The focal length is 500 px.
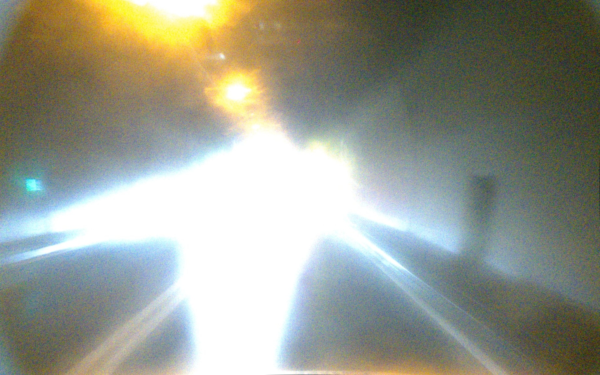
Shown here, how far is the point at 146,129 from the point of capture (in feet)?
76.0

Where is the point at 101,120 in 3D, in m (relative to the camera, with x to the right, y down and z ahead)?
(-7.11, -2.12, 17.62)

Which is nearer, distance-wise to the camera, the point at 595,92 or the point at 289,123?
the point at 595,92

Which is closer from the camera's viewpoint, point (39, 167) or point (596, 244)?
point (596, 244)

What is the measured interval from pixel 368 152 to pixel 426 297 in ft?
221

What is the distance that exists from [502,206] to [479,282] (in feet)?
7.01

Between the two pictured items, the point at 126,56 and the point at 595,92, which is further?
the point at 126,56

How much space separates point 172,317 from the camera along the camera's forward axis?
20.1 ft

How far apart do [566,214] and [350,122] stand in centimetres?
6786

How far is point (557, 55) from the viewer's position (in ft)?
22.1

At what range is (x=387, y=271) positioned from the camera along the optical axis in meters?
9.30

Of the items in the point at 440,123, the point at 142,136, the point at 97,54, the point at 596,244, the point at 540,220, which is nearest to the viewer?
the point at 596,244

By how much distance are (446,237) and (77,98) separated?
1158 centimetres

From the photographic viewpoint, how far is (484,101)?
30.2ft

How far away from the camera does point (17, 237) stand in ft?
40.8

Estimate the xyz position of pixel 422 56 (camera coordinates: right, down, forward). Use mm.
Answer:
(2746, -2840, 11745)

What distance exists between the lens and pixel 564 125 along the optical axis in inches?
260

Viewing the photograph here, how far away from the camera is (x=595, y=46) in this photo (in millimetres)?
5873

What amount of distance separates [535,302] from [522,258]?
4.75ft

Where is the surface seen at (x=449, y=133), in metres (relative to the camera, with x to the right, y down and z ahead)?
(3.28, -1.09, 11.46)

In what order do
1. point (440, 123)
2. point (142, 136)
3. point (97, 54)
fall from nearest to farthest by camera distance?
point (440, 123), point (97, 54), point (142, 136)

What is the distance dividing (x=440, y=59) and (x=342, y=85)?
6321cm

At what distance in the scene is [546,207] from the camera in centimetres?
703
